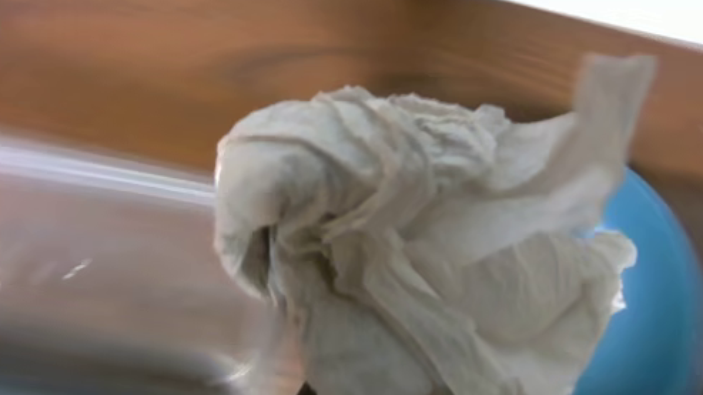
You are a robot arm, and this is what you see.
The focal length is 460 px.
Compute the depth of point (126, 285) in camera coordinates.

30.6 cm.

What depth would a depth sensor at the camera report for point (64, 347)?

30.0 cm.

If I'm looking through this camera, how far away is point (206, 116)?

32.2 cm.

